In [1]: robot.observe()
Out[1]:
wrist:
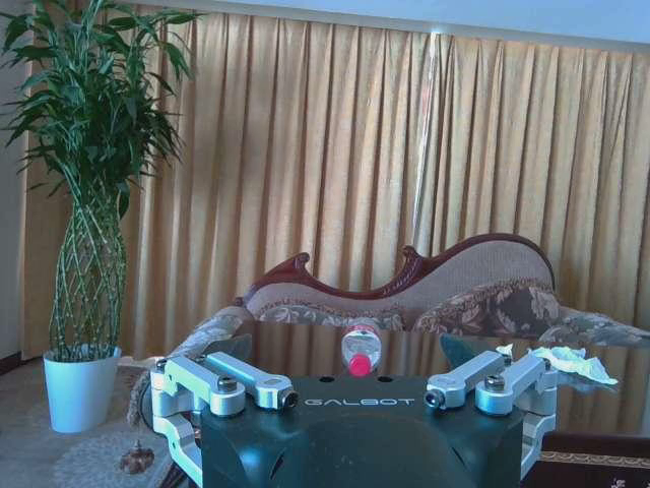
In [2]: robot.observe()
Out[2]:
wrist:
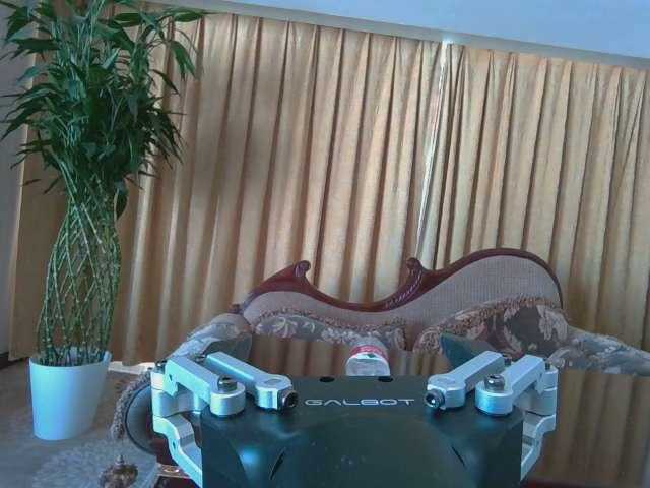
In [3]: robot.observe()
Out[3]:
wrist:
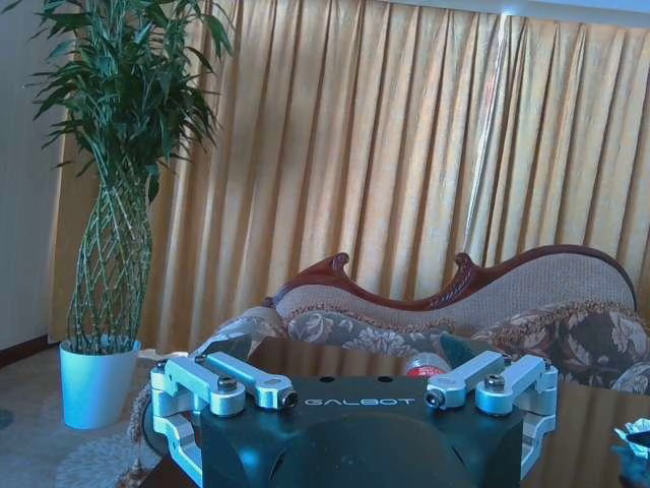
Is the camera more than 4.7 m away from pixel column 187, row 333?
Nope.
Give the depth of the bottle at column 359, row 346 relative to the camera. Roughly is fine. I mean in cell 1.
0.6 m.
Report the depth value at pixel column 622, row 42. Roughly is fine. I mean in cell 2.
2.3 m.
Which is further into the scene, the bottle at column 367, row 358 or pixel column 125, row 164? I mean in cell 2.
Pixel column 125, row 164.
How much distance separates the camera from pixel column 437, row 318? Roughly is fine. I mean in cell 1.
1.9 m.
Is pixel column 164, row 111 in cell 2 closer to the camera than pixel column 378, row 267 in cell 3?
Yep.
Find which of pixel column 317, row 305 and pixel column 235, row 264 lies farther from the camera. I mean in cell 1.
Pixel column 235, row 264.
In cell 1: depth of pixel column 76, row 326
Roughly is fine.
2.0 m.
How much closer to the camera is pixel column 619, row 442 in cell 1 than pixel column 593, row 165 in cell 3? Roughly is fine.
1.8 m.
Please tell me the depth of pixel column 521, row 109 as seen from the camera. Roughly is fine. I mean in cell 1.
2.7 m.
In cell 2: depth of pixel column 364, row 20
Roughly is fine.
2.4 m.
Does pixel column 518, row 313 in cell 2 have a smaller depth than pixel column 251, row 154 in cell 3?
Yep.
